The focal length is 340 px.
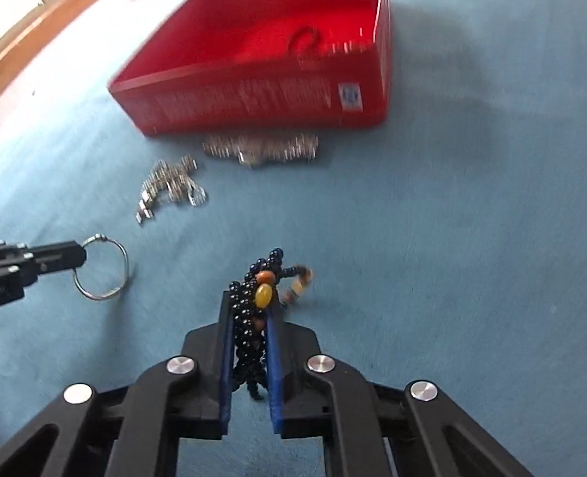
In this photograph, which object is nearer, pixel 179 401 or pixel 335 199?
pixel 179 401

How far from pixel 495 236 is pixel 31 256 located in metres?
0.299

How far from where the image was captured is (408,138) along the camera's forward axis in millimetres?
226

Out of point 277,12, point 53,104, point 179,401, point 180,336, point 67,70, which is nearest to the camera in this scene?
point 179,401

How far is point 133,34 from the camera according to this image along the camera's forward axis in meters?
0.532

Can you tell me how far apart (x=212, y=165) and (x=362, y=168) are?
12.2 cm

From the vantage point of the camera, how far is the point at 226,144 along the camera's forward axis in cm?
26.8

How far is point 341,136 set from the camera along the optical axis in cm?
24.2

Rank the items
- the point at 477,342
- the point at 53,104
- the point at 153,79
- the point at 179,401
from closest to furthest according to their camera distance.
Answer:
the point at 179,401
the point at 477,342
the point at 153,79
the point at 53,104

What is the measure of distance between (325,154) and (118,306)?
19.2 cm

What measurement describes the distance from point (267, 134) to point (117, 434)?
243mm

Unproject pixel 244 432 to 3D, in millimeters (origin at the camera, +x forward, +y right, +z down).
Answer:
(163, -23, 108)

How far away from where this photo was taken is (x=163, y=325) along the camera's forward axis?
0.681 feet

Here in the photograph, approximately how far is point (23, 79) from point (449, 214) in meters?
1.676

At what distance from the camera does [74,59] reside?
0.607m

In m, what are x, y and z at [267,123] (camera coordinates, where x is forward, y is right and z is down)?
(0.262, -0.020, -0.093)

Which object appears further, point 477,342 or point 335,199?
point 335,199

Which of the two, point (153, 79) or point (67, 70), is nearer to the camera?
point (153, 79)

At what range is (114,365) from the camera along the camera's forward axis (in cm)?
20.1

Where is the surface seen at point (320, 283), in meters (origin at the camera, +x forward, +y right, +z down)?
(0.194, 0.016, 0.026)

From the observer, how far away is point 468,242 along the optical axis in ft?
0.592

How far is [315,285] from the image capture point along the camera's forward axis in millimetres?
195
